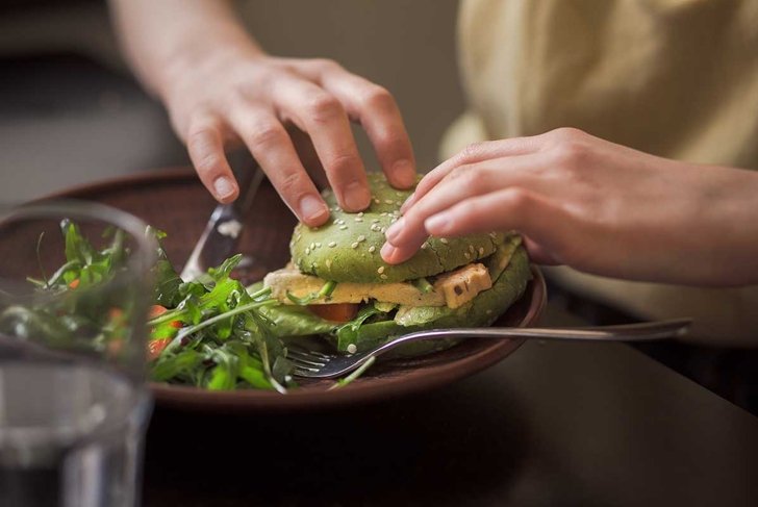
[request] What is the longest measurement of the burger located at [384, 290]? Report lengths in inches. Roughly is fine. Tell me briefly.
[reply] 5 inches or so.
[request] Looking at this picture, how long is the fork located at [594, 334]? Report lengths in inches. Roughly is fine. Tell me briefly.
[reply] About 7 inches, I think.
